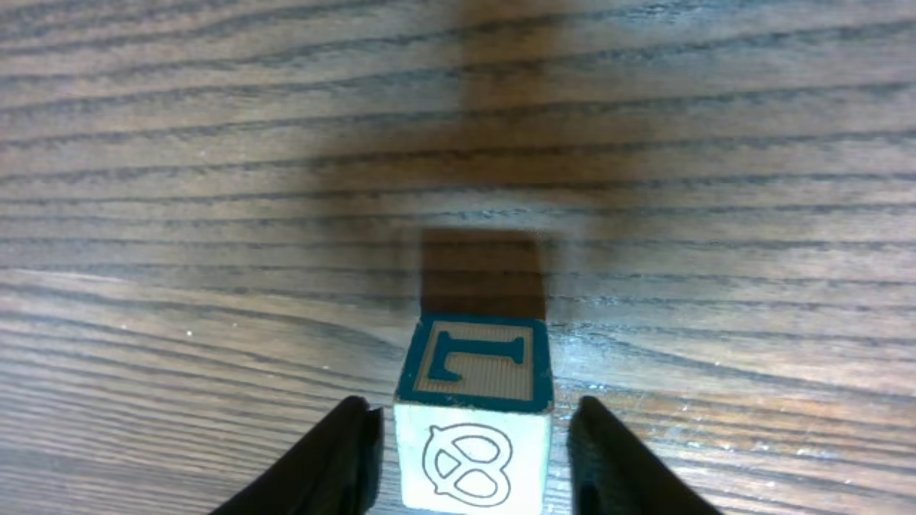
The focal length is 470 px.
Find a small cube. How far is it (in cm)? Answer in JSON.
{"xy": [475, 386], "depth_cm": 8.9}
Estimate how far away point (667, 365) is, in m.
0.11
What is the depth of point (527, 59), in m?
0.08
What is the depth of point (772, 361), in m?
0.11
